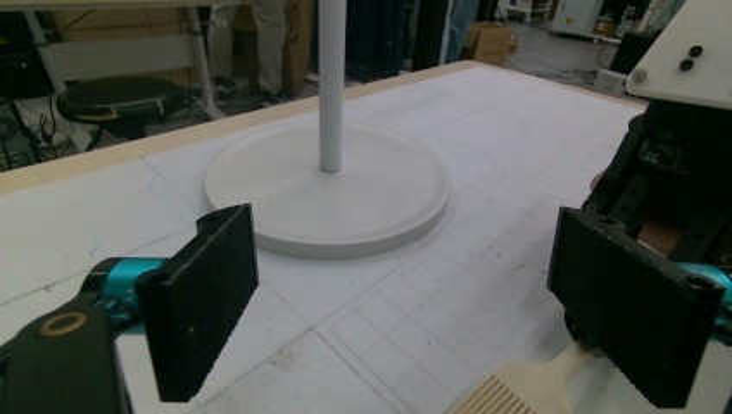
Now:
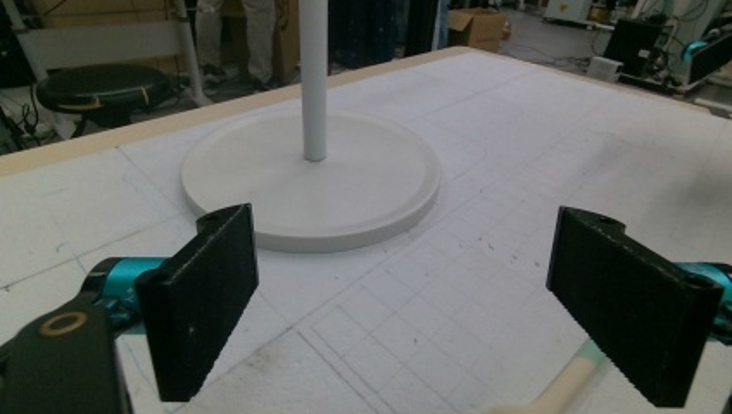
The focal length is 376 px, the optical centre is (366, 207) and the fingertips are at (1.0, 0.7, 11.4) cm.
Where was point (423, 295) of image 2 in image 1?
[435, 300]
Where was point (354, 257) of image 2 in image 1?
[369, 264]
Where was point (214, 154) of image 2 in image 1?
[235, 165]
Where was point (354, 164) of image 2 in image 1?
[368, 175]
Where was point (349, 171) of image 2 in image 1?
[363, 182]
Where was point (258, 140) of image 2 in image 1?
[275, 152]
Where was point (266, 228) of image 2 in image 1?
[286, 235]
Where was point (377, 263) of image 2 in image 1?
[391, 269]
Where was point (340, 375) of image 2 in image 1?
[358, 373]
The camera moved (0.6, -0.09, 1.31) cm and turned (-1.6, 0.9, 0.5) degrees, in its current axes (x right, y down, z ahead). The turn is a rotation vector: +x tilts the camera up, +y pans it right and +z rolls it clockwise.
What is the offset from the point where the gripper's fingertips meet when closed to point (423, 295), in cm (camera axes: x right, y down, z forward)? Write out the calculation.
Match in image 1: (435, 300)
Lens distortion: small
Without the rotation = (435, 300) rotated by (1.6, -0.9, -0.5) degrees = (429, 288)
Shift in y = 288 - 295 = -7 px, too small to triangulate
Depth ~ 21.5 cm
Right of the camera = (x - centre x) * depth / focal length = (423 - 366) * 21.5 / 376 = 3.3 cm
Down from the camera = (y - centre y) * depth / focal length = (295 - 207) * 21.5 / 376 = 5.0 cm
From the fingertips = (right, down, depth) - fingertips = (3.3, 5.0, 21.5) - (1.0, 0.7, 11.4) = (2.3, 4.3, 10.1) cm
Between the fingers? no
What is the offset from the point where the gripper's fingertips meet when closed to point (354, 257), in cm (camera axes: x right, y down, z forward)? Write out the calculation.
Match in image 1: (369, 264)
Lens distortion: small
Without the rotation = (369, 264) rotated by (1.6, -0.9, -0.5) degrees = (364, 253)
Shift in x = 364 - 354 = 10 px
Pixels from centre = 364 - 366 = -2 px
Depth = (focal length * move right - pixels from centre * move ahead) / shift = (376 * 0.6 - (-2) * 1.31) / 10 = (225.6 - (-2.62)) / 10 = 228.22 / 10 = 22.8 cm
Right of the camera = (x - centre x) * depth / focal length = (354 - 366) * 22.8 / 376 = -0.7 cm
Down from the camera = (y - centre y) * depth / focal length = (257 - 207) * 22.8 / 376 = 3.0 cm
From the fingertips = (right, down, depth) - fingertips = (-0.7, 3.0, 22.8) - (1.0, 0.7, 11.4) = (-1.7, 2.3, 11.4) cm
Between the fingers? no
